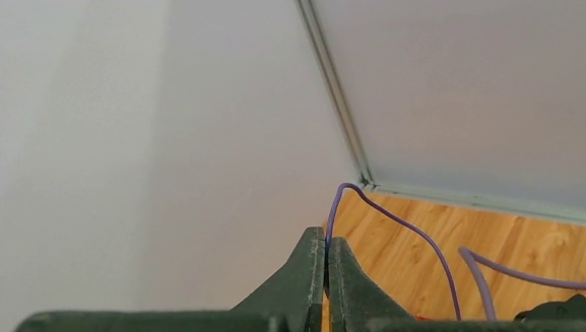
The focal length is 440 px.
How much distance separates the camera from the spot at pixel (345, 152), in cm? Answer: 116.7 cm.
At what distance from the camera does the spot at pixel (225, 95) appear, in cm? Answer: 86.1 cm, roughly.
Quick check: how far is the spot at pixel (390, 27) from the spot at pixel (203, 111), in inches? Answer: 16.3 in or so.
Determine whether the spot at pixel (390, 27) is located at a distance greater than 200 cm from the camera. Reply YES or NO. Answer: NO
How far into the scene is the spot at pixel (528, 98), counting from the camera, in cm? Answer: Estimated at 81.5 cm.
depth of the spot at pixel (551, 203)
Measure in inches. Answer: 36.4 in from the camera.
